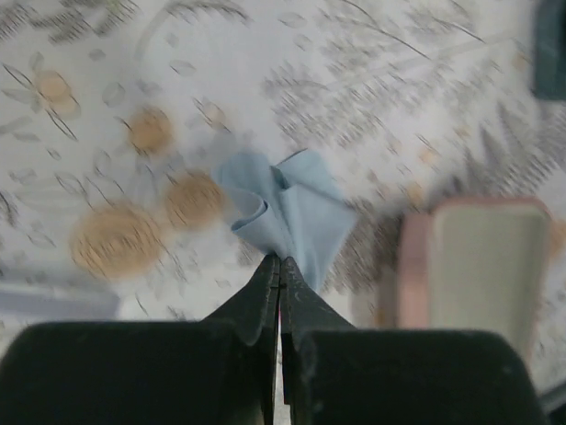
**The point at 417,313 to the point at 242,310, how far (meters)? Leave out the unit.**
0.168

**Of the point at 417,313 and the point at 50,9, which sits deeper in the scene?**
point at 417,313

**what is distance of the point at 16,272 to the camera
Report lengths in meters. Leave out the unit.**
0.156

